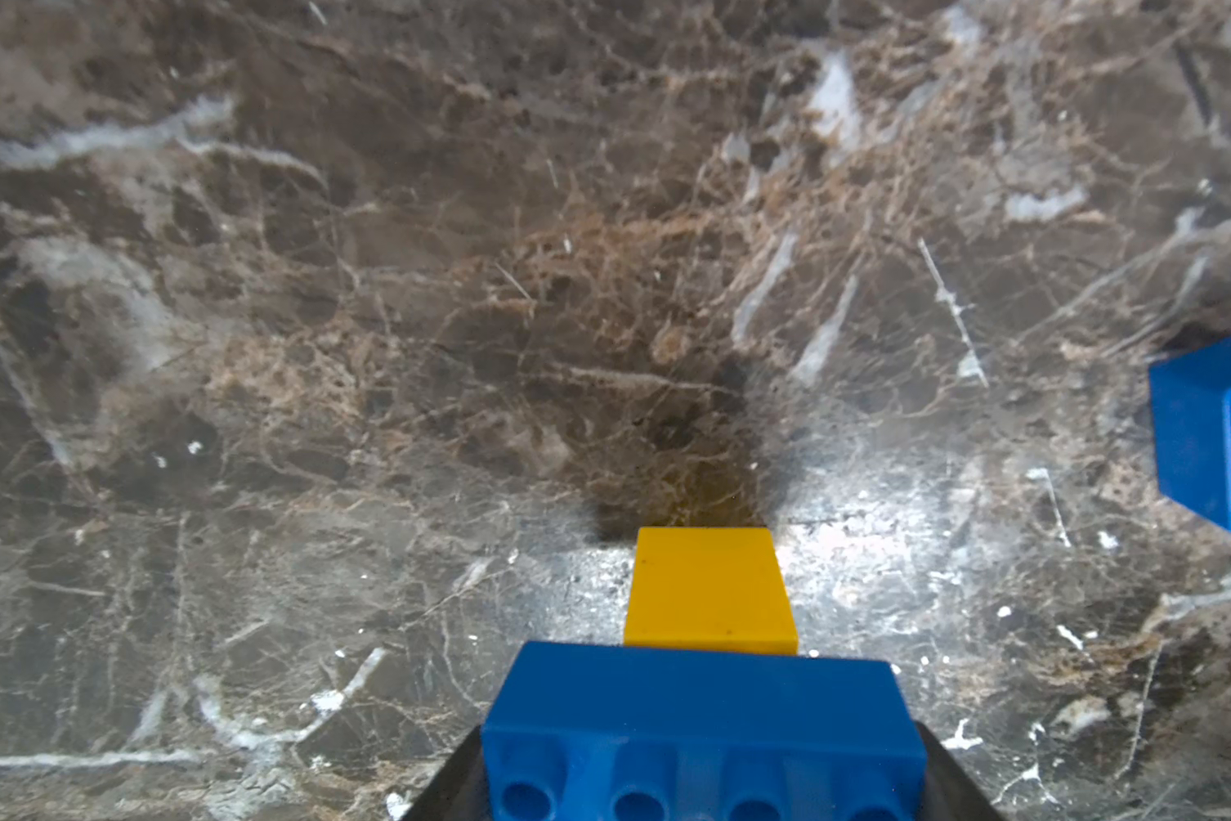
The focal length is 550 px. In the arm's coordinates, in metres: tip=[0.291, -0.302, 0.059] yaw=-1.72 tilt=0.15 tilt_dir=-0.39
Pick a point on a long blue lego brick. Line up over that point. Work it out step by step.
Long blue lego brick: pixel (703, 793)
Where the gripper would land: (695, 757)
Error right in the image ~ 0.000 m
Error up in the image ~ 0.008 m (measured in the arm's xy plane; from this camera angle, the point appears below the landing spot)
Image right, in the arm's axes = (cos(yaw), sin(yaw)) = (cos(-1.72), sin(-1.72)) = (-0.149, -0.989)
Image up, in the arm's axes = (-sin(yaw), cos(yaw)) = (0.989, -0.149)
Move = error right * image right + error up * image up = 0.000 * (-0.149, -0.989) + 0.008 * (0.989, -0.149) = (0.008, -0.001) m
Target = tip + move = (0.291, -0.302) + (0.008, -0.001) = (0.299, -0.303) m
Length of the move = sqrt(0.008**2 + (-0.001)**2) = 0.008 m
Lined up before the move (within 0.02 m)? 0.008 < 0.02, so yes
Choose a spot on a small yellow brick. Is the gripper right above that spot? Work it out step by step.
Small yellow brick: pixel (712, 593)
Where the gripper would land: (695, 757)
Error right in the image ~ 0.003 m
Error up in the image ~ 0.018 m
Image right, in the arm's axes = (cos(yaw), sin(yaw)) = (cos(-1.72), sin(-1.72)) = (-0.149, -0.989)
Image up, in the arm's axes = (-sin(yaw), cos(yaw)) = (0.989, -0.149)
Move = error right * image right + error up * image up = 0.003 * (-0.149, -0.989) + 0.018 * (0.989, -0.149) = (0.017, -0.006) m
Target = tip + move = (0.291, -0.302) + (0.017, -0.006) = (0.308, -0.308) m
Length of the move = sqrt(0.017**2 + (-0.006)**2) = 0.018 m
Lined up (within 0.02 m)? 0.018 < 0.02, so yes
